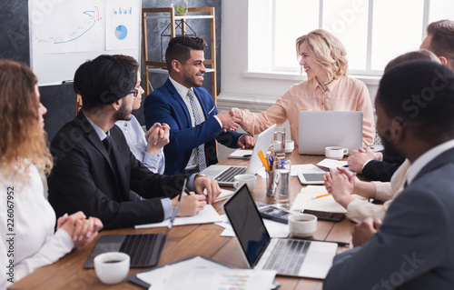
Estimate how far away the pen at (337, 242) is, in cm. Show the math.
Edges: (305, 239), (349, 245)
Physical size parallel to the image plane ≈ 13.8 cm
Size in the image = √((349 − 305)² + (245 − 239)²) = 44 px
Focal length ≈ 520 px
Distance from the camera = focal length × physical size / size in the image = 520 × 13.8 / 44 = 163.1 cm
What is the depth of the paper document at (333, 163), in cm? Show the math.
Edges: (319, 161), (346, 165)
Physical size parallel to the image plane ≈ 14.4 cm
Size in the image = √((346 − 319)² + (165 − 161)²) = 27 px
Distance from the camera = focal length × physical size / size in the image = 520 × 14.4 / 27 = 277.3 cm
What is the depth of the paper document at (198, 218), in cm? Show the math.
Edges: (134, 227), (224, 217)
Physical size parallel to the image plane ≈ 31.8 cm
Size in the image = √((224 − 134)² + (227 − 217)²) = 91 px
Distance from the camera = focal length × physical size / size in the image = 520 × 31.8 / 91 = 181.7 cm
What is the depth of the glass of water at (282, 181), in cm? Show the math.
Edges: (282, 159), (282, 207)
Physical size parallel to the image plane ≈ 19.1 cm
Size in the image = 207 − 159 = 48 px
Distance from the camera = focal length × physical size / size in the image = 520 × 19.1 / 48 = 206.9 cm
